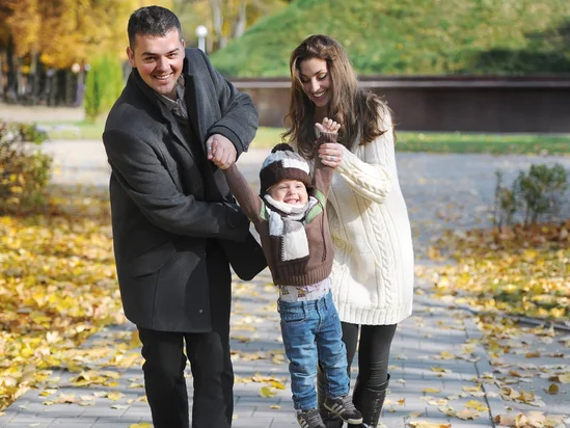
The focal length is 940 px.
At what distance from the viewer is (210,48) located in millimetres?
72010

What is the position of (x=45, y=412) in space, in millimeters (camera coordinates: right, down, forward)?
(-1267, 1051, 4990)

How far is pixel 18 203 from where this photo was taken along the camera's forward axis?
1253cm

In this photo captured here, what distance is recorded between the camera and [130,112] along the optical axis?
3.30 m

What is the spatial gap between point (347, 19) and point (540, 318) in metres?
27.7

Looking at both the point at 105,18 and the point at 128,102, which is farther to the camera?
the point at 105,18

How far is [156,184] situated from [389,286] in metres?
1.18

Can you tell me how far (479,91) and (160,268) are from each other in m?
27.5

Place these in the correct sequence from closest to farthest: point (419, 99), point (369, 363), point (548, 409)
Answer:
1. point (369, 363)
2. point (548, 409)
3. point (419, 99)

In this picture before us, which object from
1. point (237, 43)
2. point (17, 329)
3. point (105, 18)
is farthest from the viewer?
point (105, 18)

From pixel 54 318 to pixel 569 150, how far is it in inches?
761

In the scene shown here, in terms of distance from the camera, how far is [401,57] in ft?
104

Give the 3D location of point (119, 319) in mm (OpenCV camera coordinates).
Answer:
(-1274, 813, 7287)

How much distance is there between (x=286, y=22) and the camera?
35656 millimetres

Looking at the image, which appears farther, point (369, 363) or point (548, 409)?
point (548, 409)

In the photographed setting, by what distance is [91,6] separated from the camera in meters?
33.6

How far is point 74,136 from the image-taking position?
29.5m

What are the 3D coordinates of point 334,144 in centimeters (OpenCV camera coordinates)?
(18, -25, 347)

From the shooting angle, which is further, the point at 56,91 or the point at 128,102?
the point at 56,91

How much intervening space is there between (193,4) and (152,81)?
2564 inches

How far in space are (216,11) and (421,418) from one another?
59.6m

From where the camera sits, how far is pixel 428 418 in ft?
16.1

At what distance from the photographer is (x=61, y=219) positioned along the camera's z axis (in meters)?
12.6
